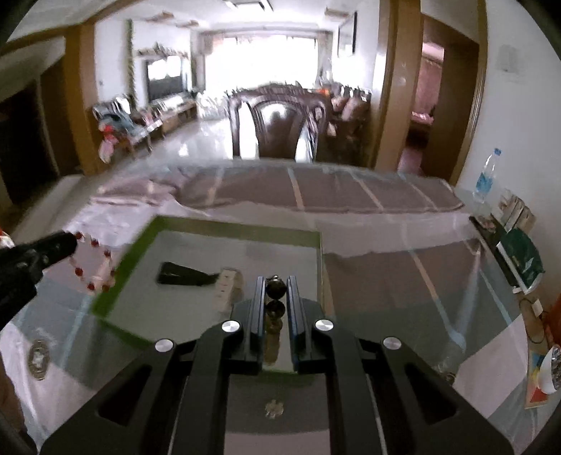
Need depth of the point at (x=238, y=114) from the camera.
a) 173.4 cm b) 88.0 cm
b
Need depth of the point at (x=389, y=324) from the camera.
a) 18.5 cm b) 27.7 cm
b
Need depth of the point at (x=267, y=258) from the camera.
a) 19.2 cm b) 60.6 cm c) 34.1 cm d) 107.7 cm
c
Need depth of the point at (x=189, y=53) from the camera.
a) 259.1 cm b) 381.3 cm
b
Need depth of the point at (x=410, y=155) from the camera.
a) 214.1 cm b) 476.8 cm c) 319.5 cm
c
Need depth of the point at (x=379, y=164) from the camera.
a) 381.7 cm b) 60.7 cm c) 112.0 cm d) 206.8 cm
d
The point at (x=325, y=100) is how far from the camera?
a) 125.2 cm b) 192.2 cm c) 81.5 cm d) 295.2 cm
c
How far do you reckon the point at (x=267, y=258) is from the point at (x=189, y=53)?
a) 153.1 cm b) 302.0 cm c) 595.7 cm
c
